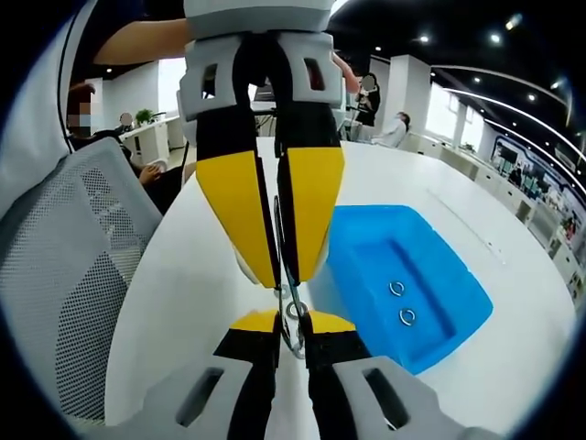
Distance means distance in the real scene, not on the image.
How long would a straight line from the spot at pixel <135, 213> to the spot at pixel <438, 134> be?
The segment joining the spot at pixel <135, 213> and the spot at pixel <438, 134> has a length of 218.5 in.
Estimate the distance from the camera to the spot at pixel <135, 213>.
From the lens, the spot at pixel <135, 213> is about 8.2 in away.
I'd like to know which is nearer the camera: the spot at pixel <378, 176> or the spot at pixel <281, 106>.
The spot at pixel <378, 176> and the spot at pixel <281, 106> differ in depth, and the closer of them is the spot at pixel <281, 106>.
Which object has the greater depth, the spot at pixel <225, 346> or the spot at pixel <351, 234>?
Checking the spot at pixel <225, 346> against the spot at pixel <351, 234>, the farther from the camera turns out to be the spot at pixel <351, 234>.
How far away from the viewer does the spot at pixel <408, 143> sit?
The z-distance from the camera to the spot at pixel <408, 143> is 125.1 in.
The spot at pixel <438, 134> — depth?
Along the camera's viewing axis, the spot at pixel <438, 134> is 137.9 in out.
